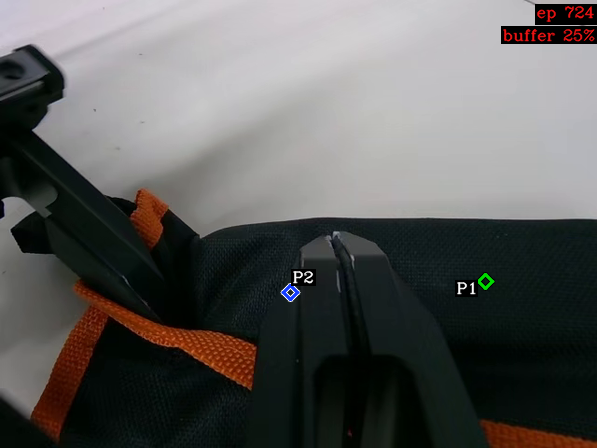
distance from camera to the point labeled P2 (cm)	7
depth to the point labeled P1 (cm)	10
